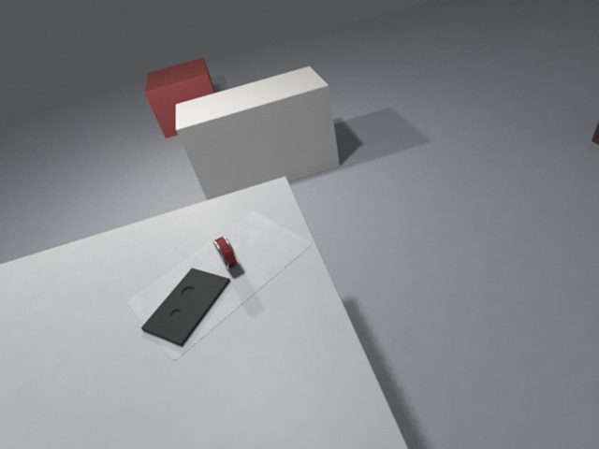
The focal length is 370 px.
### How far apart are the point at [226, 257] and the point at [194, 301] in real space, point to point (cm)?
approx. 13 cm

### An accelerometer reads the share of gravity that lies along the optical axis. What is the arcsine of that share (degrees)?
approx. 40°

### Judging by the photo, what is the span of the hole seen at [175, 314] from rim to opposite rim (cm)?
approx. 3 cm

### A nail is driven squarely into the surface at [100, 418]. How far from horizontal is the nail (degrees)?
approx. 90°

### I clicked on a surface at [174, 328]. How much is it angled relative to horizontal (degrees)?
approx. 0°

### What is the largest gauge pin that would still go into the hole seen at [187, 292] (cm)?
approx. 3 cm

